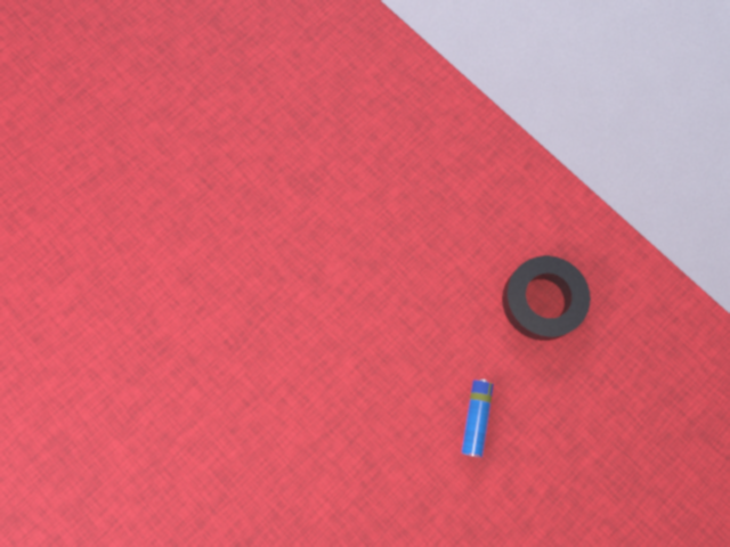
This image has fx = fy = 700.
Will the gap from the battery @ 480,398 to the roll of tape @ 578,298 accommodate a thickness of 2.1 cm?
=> yes
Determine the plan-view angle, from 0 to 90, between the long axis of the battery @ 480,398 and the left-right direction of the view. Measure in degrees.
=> 79
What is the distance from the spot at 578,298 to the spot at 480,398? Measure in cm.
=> 9.8
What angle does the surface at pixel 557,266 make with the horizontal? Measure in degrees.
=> 0
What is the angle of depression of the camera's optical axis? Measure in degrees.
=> 76
